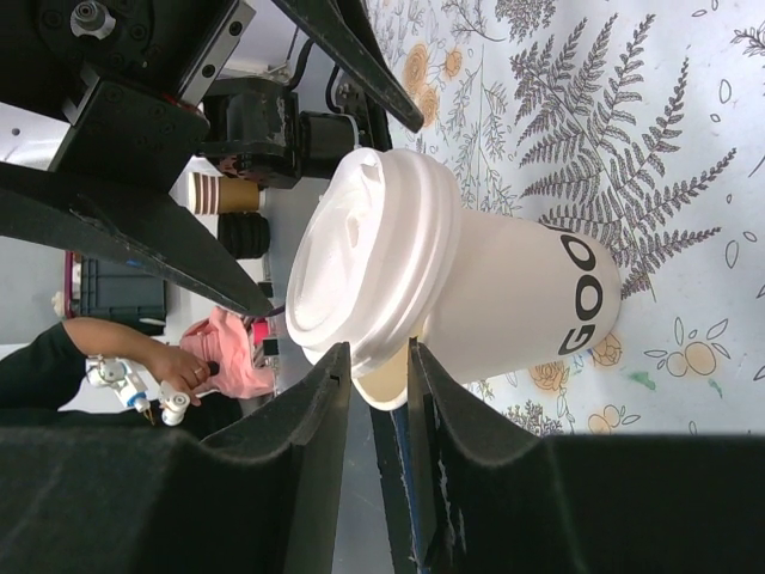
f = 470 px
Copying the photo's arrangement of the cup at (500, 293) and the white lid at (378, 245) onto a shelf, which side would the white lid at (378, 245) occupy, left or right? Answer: left
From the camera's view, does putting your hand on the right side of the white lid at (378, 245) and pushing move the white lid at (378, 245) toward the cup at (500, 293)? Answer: no
